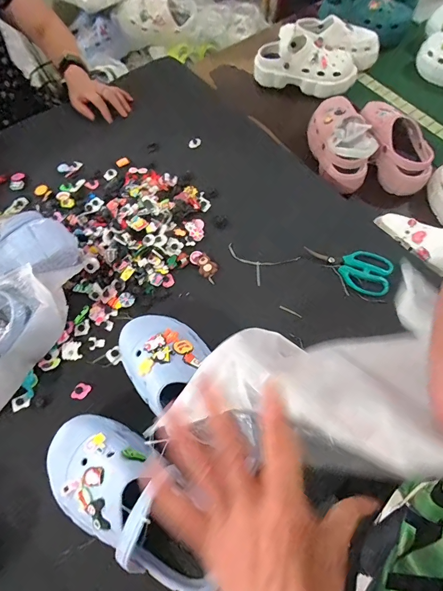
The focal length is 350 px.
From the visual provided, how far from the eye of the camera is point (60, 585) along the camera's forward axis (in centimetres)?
43.0

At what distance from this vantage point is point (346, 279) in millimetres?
613

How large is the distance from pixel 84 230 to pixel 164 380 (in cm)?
35.1

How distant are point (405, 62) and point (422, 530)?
1249 mm

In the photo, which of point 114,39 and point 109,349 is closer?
point 109,349

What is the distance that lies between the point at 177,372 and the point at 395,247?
48.5 cm

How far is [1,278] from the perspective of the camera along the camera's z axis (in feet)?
1.590

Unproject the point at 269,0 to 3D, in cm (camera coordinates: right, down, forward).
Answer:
(23.1, -141.5, 168.2)

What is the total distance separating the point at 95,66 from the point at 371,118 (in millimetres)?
857

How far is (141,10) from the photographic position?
1060 millimetres

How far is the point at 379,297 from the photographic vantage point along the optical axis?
1.955 feet

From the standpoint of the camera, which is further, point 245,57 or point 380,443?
point 245,57

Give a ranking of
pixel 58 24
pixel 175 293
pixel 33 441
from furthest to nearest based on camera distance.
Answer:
pixel 58 24
pixel 175 293
pixel 33 441

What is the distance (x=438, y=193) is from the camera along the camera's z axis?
0.776 m

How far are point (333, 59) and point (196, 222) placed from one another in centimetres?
69.4

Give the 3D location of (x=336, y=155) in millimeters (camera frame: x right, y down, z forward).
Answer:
(258, -315, 787)

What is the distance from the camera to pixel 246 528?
0.674 ft

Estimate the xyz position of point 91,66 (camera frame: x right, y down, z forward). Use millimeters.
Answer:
(-410, -721, 1103)

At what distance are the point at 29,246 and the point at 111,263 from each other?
0.431ft

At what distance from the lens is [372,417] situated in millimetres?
216

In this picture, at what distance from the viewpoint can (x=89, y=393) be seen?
53.2 cm

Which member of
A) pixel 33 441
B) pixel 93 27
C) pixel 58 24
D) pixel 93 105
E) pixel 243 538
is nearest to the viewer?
pixel 243 538

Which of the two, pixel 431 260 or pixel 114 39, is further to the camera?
pixel 114 39
